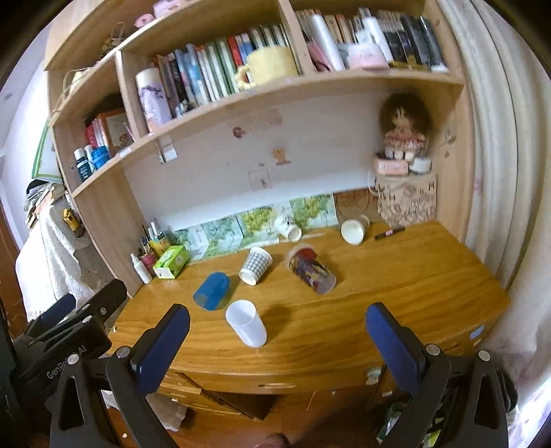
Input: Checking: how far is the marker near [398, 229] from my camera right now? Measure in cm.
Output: 57.6 centimeters
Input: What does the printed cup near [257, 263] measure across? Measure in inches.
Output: 2.4 inches
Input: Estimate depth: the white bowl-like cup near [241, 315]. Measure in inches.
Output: 15.4 inches
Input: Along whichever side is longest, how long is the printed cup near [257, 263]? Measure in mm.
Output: 102 millimeters
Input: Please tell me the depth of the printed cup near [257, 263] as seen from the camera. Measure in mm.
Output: 555 millimeters
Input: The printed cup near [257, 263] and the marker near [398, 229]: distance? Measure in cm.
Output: 43.4 centimeters
